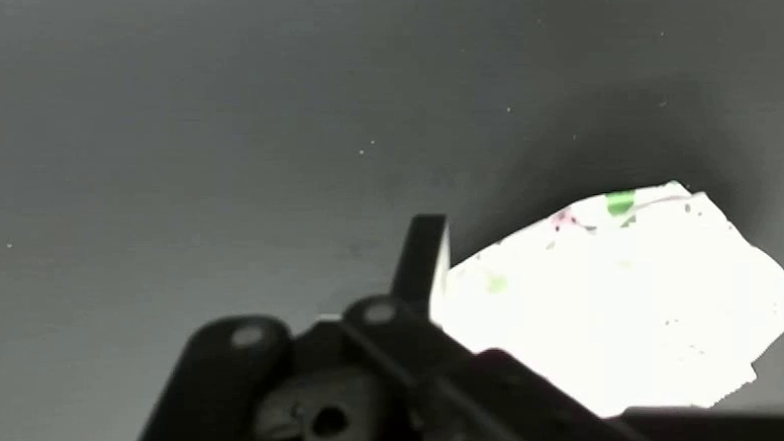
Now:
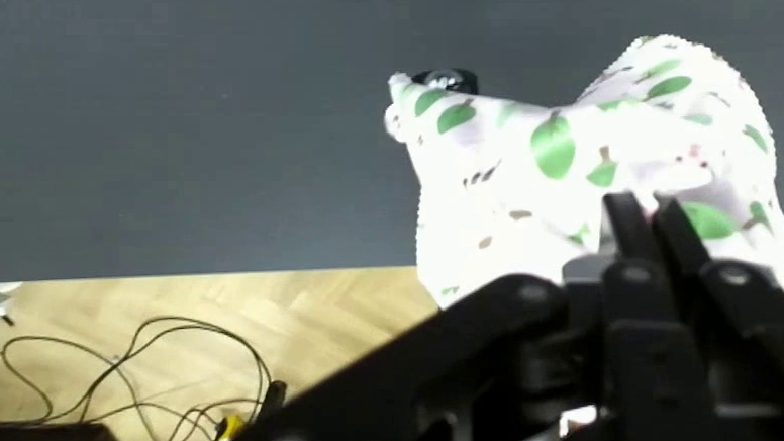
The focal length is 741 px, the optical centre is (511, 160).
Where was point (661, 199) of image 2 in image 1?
moved
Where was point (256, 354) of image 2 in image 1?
out of view
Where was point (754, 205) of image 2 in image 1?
moved
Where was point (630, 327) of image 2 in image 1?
on the gripper
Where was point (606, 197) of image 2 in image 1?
moved
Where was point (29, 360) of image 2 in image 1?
out of view
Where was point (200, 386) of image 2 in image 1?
out of view
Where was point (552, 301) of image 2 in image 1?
on the gripper
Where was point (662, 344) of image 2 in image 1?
on the gripper
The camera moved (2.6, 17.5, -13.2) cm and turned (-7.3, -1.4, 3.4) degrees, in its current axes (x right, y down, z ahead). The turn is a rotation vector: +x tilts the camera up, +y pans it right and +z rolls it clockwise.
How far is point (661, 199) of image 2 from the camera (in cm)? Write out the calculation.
In image 1: it moved, so can't triangulate
Depth ~ 16.6 cm
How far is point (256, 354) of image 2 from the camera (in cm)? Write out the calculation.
In image 1: out of view, so can't triangulate
Depth ~ 186.1 cm
